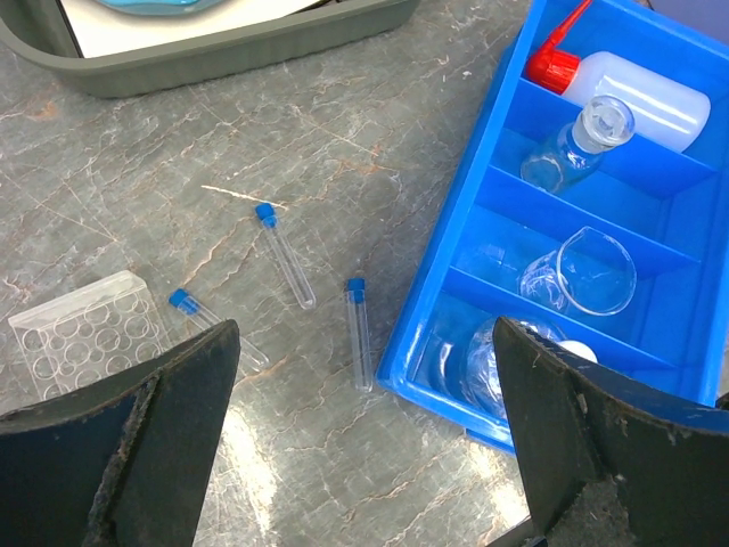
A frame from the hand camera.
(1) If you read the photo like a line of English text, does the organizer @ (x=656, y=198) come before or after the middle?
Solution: after
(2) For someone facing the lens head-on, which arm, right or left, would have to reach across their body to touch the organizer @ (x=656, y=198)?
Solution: right
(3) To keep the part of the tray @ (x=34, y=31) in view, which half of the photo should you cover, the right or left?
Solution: right
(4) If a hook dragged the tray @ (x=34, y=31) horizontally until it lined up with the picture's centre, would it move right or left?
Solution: right
